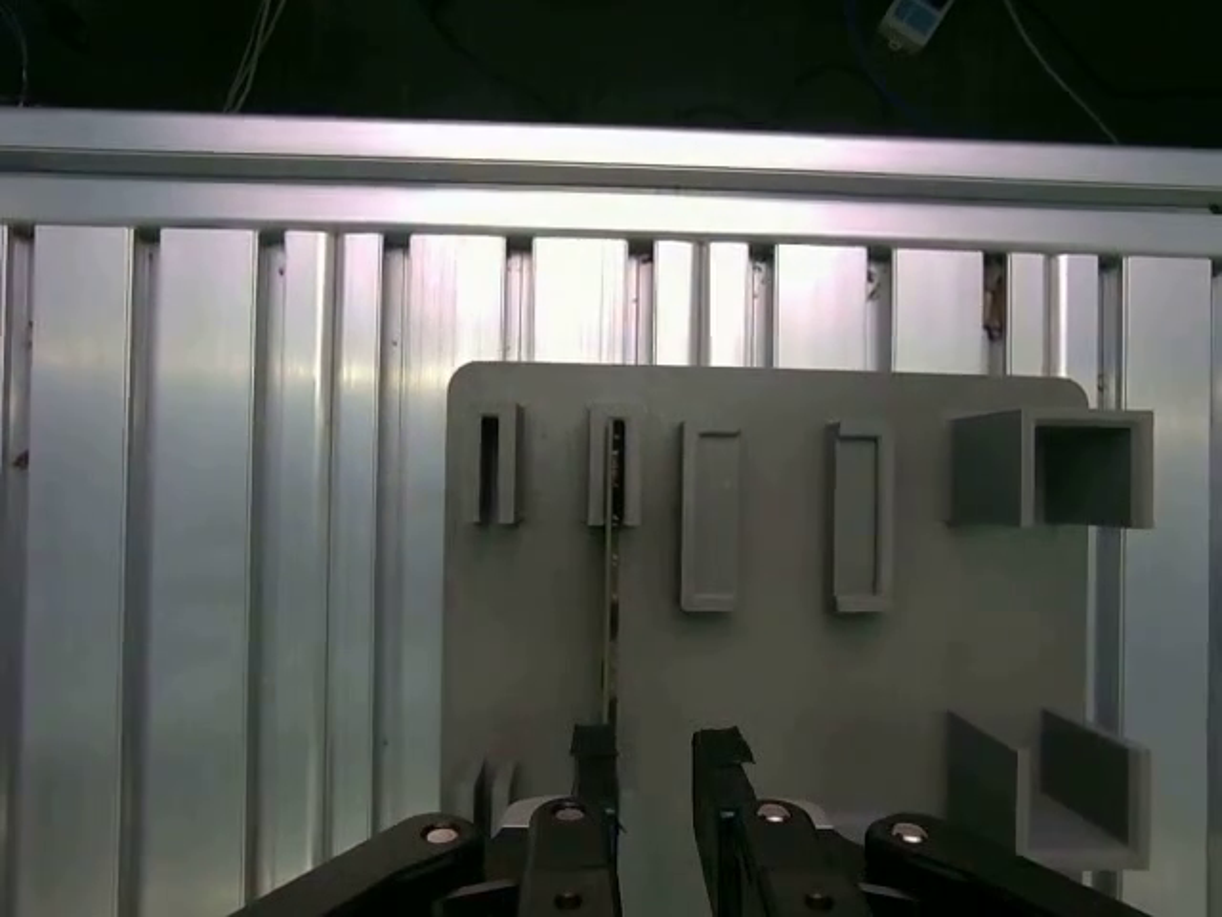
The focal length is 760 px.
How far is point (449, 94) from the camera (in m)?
1.063
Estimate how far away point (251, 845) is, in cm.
24.1
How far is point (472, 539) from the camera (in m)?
0.237
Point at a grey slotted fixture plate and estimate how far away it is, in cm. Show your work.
Pixel: (888, 648)
Endpoints: (445, 639), (1085, 639)
Size in the image = 1085 − 445 = 640 px
Physical size ≈ 20.6 cm
Depth = focal length × physical size / size in the image = 760 × 20.6 / 640 = 24.5 cm
